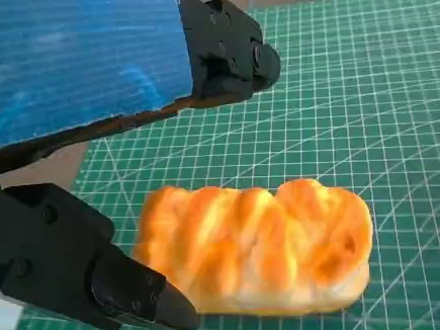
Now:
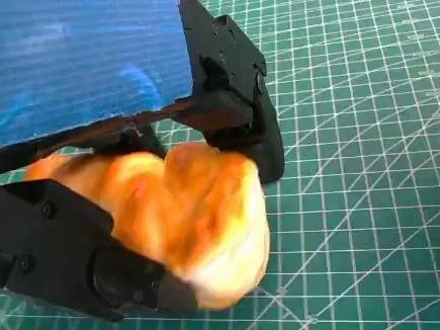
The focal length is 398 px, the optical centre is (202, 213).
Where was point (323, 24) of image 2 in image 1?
[387, 73]
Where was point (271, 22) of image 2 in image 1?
[337, 68]
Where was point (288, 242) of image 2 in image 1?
hidden
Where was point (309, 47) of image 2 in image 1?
[373, 94]
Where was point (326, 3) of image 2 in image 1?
[387, 53]
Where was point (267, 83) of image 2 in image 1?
[338, 126]
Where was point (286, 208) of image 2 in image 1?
hidden
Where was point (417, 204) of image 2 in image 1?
out of view
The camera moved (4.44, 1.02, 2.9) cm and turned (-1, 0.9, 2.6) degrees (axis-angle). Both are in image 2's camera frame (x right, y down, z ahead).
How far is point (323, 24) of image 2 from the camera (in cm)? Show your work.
Match in image 1: (387, 73)
Lens distortion: small
With the camera's turn undone = (387, 73) rotated by (1, -0.9, -2.6) degrees = (374, 58)
Disparity in x = 374 − 323 = 51 px
Pixels from centre = 374 − 202 = 172 px
Depth = (focal length × move right − pixels from centre × move ahead) / disparity = (398 × 4.44 − 172 × 2.9) / 51 = (1767.12 − 498.8) / 51 = 1268.32 / 51 = 24.9 cm
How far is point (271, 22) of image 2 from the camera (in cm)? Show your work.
Match in image 1: (337, 68)
Lens distortion: small
With the camera's turn undone = (337, 68) rotated by (1, -0.9, -2.6) degrees = (324, 55)
Disparity in x = 324 − 271 = 53 px
Pixels from centre = 324 − 202 = 122 px
Depth = (focal length × move right − pixels from centre × move ahead) / disparity = (398 × 4.44 − 122 × 2.9) / 53 = (1767.12 − 353.8) / 53 = 1413.32 / 53 = 26.7 cm
